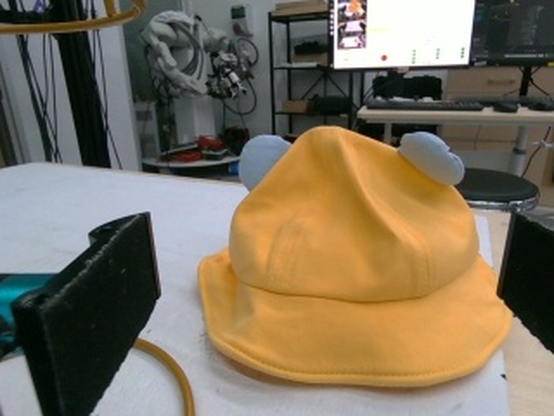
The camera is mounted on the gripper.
Query: How much distance separates the camera from the yellow hat at <354, 260>?
A: 0.21 m
B: 0.42 m
C: 0.29 m
Result: A
Query: Please tell me the depth of the spot at <457, 92> as seen from the camera.
A: 1.22 m
B: 2.29 m
C: 4.28 m
Result: B
Query: Between the spot at <116, 77> and the spot at <457, 278>, which is at greater depth?
A: the spot at <116, 77>
B: the spot at <457, 278>
Result: A
Query: Given 0.1 m, is the spot at <523, 344> nearer the camera than that?
A: No
B: Yes
Result: A
Query: Find the depth of the spot at <222, 54>.
A: 1.72 m
B: 0.50 m
C: 0.92 m
D: 3.20 m
Result: D
Query: How much distance separates the camera from the spot at <281, 165>?
A: 0.18 m
B: 0.25 m
Result: B
Query: In this picture, how far from the camera is the spot at <267, 103>?
A: 7.30 m
B: 1.71 m
C: 15.07 m
D: 3.54 m
Result: D
